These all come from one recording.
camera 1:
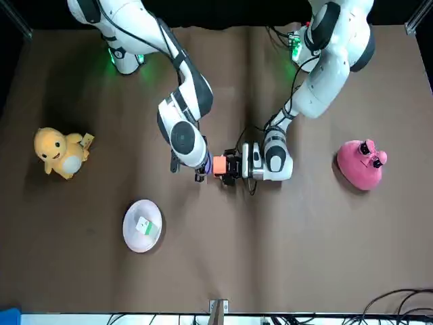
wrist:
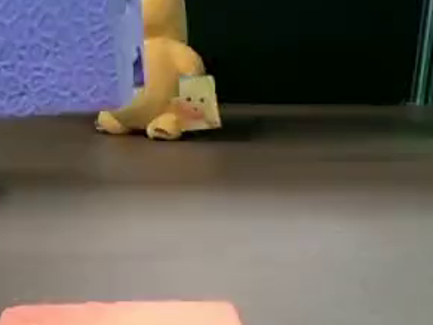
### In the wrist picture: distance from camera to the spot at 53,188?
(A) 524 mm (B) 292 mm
A

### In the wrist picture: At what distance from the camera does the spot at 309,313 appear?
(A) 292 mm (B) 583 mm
A

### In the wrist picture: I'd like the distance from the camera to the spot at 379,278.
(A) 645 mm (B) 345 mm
B

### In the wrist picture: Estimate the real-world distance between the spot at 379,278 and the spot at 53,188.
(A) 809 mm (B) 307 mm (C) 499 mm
B

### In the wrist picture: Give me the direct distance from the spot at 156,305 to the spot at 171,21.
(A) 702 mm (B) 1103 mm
A

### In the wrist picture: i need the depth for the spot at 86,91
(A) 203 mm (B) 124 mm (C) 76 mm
A

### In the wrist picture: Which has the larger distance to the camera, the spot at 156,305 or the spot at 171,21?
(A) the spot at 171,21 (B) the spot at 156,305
A

